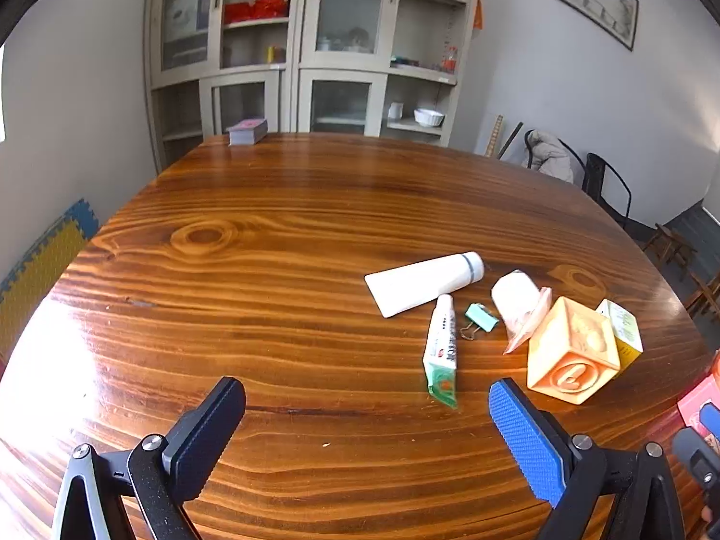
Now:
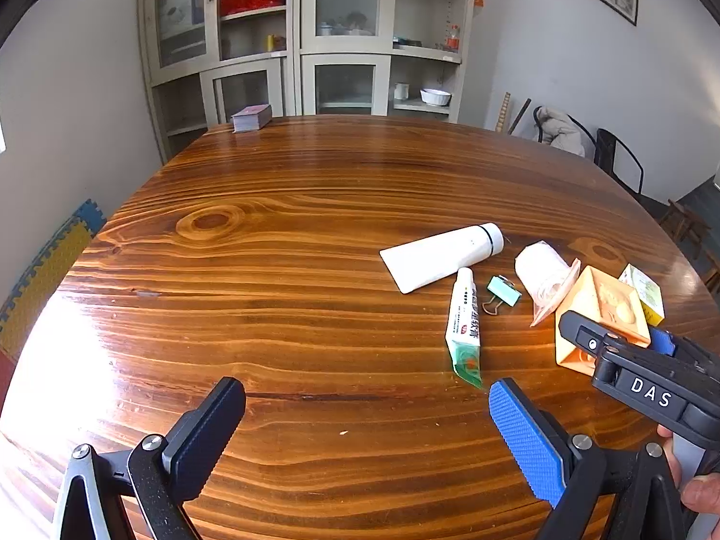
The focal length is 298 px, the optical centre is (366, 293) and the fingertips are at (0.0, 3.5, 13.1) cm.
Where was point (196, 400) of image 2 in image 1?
[188, 409]
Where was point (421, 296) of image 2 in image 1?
[402, 320]
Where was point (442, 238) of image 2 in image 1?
[425, 265]
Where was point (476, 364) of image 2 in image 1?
[451, 386]
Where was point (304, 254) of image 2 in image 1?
[293, 275]
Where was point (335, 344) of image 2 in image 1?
[320, 363]
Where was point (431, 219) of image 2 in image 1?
[415, 245]
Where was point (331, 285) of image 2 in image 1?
[318, 306]
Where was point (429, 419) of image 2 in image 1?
[406, 435]
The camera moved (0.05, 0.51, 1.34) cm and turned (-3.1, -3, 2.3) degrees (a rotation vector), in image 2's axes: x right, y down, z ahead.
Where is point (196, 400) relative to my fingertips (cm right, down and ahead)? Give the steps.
Same point in image 1: (188, 409)
Lens distortion: too large to triangulate
Estimated depth ≈ 14.8 cm
Right of the camera ≈ -10.1 cm
Down from the camera ≈ 6.4 cm
Offset = (right, down, depth) - fingertips = (-10.1, 6.4, 14.8) - (0.0, 3.5, 13.1) = (-10.1, 2.9, 1.7) cm
If I closed now, would that point be between the fingertips? no
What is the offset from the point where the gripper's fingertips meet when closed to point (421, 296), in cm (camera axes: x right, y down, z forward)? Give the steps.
Same point in image 1: (402, 320)
Lens distortion: small
With the camera's turn undone = (402, 320) rotated by (3.1, 3, -2.3) degrees = (419, 302)
Disparity in y = 302 - 296 = 6 px, too small to triangulate
Estimated depth ≈ 21.1 cm
Right of the camera = (x - centre x) * depth / focal length = (421 - 366) * 21.1 / 298 = 3.9 cm
Down from the camera = (y - centre y) * depth / focal length = (296 - 293) * 21.1 / 298 = 0.2 cm
Offset = (right, down, depth) - fingertips = (3.9, 0.2, 21.1) - (0.0, 3.5, 13.1) = (3.9, -3.3, 8.0) cm
If I closed now, would that point be between the fingertips? no
